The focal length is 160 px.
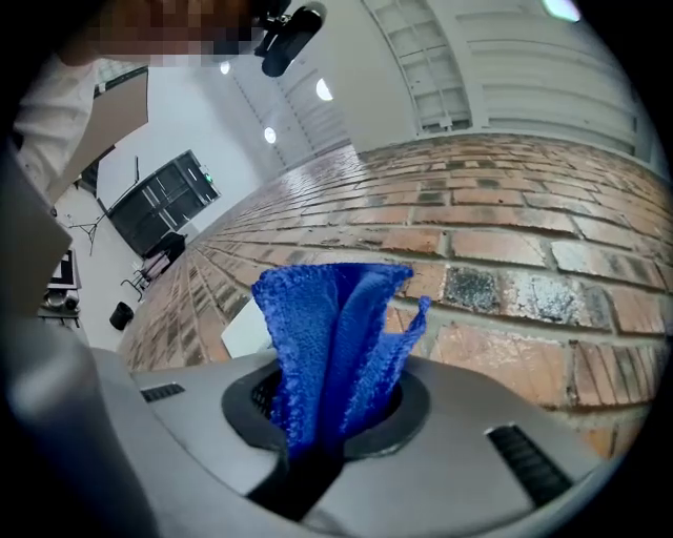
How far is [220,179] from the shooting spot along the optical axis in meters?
3.147

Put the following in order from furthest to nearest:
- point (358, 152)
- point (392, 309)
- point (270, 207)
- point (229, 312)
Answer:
point (358, 152), point (270, 207), point (229, 312), point (392, 309)

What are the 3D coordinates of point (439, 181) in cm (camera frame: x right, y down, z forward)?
(20.4, -17.3, 26.8)

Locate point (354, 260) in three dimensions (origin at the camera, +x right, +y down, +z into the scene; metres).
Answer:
(0.021, -0.009, 0.206)

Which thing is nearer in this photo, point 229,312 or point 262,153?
point 229,312

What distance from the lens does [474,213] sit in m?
0.172

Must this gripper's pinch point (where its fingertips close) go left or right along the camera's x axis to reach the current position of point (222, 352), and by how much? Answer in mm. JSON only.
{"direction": "left", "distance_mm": 155}

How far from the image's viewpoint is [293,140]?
332.2 centimetres

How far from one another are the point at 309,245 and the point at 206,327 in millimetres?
252

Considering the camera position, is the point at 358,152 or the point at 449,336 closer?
the point at 449,336

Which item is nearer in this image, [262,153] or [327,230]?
[327,230]

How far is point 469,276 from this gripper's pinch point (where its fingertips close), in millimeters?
137

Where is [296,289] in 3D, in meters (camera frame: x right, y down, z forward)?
(-0.024, 0.013, 0.086)

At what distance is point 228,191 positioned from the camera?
335.8 centimetres

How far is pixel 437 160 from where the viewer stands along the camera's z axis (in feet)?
1.158

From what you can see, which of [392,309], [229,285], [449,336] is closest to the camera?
[449,336]

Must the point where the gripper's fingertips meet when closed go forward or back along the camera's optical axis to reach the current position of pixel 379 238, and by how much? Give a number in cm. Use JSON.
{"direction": "forward", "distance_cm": 11.2}

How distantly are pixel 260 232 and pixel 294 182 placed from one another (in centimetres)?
75.2

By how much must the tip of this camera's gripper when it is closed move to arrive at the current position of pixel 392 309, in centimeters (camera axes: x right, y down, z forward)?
(5.6, -1.4, 3.0)

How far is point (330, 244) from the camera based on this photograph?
0.845 feet

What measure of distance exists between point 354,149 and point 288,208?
2.348 feet

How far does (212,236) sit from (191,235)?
2.876 metres

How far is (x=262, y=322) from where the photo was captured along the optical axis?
7.07 inches

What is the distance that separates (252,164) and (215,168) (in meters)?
1.016

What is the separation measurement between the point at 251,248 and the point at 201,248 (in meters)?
0.964

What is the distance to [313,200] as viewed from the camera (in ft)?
1.605

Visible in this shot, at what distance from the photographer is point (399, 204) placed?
0.862 feet
